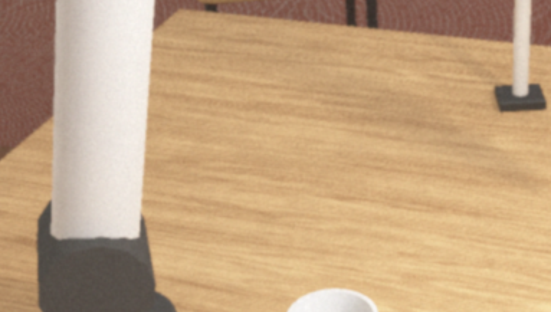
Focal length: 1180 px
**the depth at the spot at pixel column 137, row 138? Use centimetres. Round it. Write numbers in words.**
ninety-nine centimetres

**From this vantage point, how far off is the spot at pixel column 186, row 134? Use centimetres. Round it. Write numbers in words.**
one hundred forty-nine centimetres

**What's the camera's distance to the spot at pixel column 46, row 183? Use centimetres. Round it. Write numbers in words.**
one hundred forty-one centimetres

